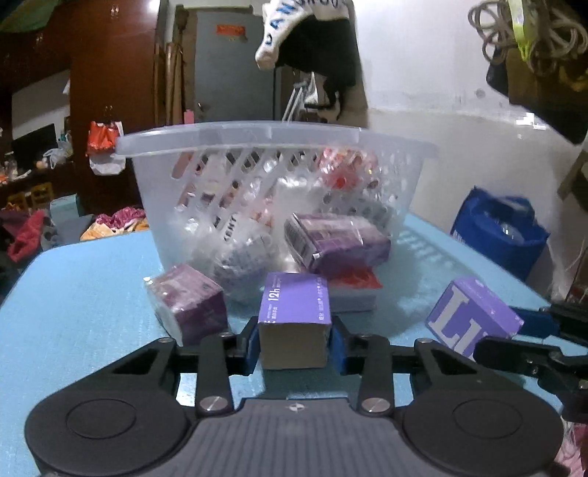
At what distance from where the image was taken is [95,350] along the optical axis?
0.487 feet

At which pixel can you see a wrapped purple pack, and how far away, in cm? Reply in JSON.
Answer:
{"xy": [341, 238], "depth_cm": 17.9}

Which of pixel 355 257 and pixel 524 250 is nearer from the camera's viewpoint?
pixel 355 257

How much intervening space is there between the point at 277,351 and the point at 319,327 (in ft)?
0.073

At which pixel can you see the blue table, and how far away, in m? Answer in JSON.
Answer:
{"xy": [92, 293], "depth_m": 0.200}

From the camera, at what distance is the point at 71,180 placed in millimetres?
1670

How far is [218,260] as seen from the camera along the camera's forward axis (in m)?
0.194

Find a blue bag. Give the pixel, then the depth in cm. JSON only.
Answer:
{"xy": [499, 235], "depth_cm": 49.1}

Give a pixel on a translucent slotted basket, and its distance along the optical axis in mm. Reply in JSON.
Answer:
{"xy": [279, 146], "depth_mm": 176}

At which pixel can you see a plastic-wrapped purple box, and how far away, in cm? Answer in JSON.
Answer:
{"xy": [187, 304], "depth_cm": 14.8}

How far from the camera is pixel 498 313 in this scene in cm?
12.0

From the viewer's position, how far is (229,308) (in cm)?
19.6

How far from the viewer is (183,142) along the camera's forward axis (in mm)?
157

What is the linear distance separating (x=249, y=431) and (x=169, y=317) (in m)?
0.115

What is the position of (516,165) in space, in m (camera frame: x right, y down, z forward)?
(0.570, -0.247, 0.496)

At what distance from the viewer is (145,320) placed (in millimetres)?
181

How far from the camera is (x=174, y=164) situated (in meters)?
0.168

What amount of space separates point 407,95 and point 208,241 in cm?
97.9

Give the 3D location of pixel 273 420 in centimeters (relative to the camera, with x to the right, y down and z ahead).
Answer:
(-0.5, 3.9, 6.0)

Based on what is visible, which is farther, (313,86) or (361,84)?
(313,86)

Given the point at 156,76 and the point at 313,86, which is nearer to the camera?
the point at 313,86

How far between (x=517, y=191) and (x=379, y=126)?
674 mm
